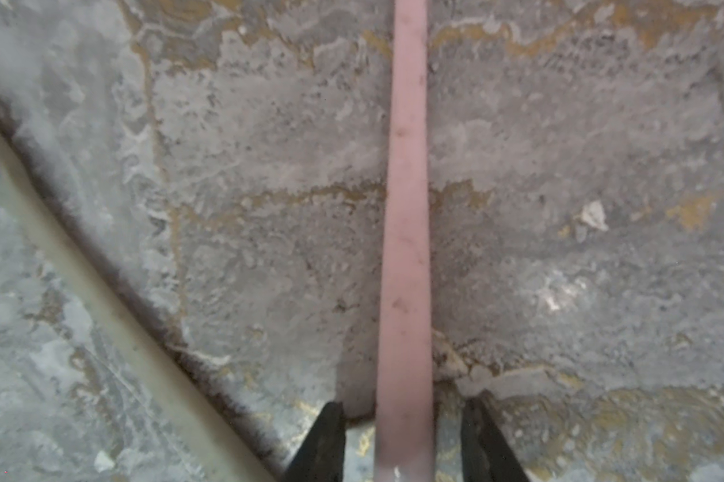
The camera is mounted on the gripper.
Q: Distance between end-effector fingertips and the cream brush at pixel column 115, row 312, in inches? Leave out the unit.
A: 3.0
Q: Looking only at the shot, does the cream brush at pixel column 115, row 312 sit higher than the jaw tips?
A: yes
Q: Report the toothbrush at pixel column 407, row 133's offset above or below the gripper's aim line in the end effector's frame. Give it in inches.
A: 2.5 up
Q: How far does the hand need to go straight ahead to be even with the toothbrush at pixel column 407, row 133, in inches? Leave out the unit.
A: 0.8
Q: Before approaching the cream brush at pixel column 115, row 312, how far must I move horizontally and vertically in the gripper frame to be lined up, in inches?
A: 2.9 left; 0.9 up
